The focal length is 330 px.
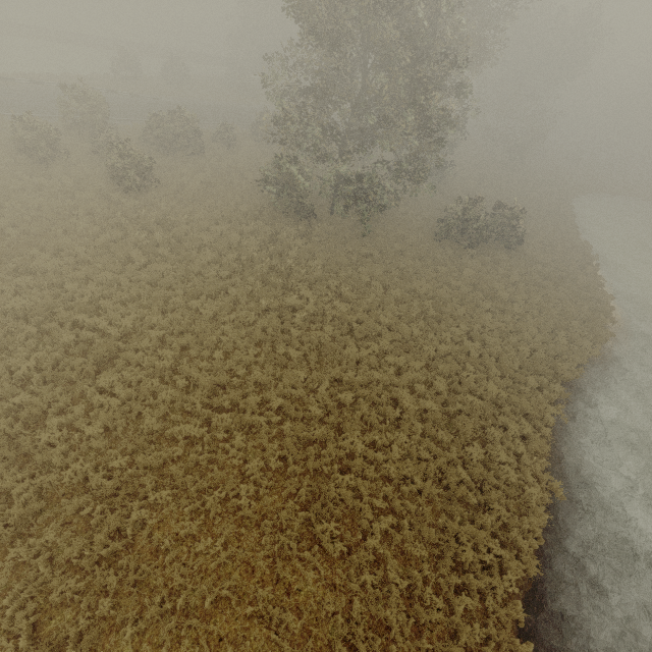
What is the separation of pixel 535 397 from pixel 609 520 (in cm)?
484

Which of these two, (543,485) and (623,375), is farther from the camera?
(623,375)

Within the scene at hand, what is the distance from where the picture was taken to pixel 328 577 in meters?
8.80

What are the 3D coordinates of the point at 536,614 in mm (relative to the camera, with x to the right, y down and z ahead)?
(5914, 8119, 9164)

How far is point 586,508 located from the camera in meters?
11.8

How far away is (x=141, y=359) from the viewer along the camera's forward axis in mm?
12344

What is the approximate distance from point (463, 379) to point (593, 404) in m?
7.13

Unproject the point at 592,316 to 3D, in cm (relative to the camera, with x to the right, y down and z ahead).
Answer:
(1673, -61, 2047)

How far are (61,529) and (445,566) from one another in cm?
1044

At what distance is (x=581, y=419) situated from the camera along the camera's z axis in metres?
14.9

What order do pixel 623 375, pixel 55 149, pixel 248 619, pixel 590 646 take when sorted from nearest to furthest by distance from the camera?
1. pixel 248 619
2. pixel 590 646
3. pixel 623 375
4. pixel 55 149

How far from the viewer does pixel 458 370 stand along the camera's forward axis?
1476 centimetres

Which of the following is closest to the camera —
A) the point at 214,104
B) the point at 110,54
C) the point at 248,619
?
the point at 248,619

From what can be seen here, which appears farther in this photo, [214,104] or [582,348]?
[214,104]

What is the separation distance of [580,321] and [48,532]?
2588cm

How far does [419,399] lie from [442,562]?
5.59m

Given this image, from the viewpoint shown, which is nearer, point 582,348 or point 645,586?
point 645,586

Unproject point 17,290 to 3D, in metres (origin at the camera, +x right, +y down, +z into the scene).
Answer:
(-12.82, -1.46, 13.56)

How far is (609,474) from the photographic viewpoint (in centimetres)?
1318

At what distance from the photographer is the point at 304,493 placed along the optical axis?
32.6 ft
